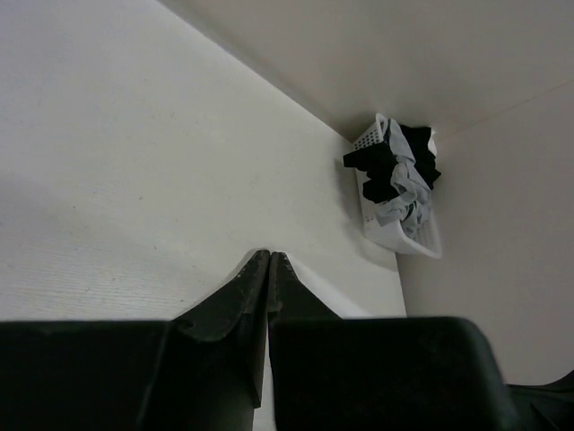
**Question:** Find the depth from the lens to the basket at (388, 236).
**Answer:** roughly 787 mm

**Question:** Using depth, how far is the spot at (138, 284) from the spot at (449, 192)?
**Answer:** roughly 836 mm

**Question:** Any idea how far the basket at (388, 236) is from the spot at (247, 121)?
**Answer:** roughly 402 mm

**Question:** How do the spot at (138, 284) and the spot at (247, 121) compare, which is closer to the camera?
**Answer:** the spot at (138, 284)

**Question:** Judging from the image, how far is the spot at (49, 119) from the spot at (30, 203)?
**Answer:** roughly 102 mm

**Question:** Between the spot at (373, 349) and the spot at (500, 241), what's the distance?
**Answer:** roughly 941 mm

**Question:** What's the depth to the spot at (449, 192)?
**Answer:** roughly 939 mm

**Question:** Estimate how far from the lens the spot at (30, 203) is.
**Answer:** roughly 343 mm

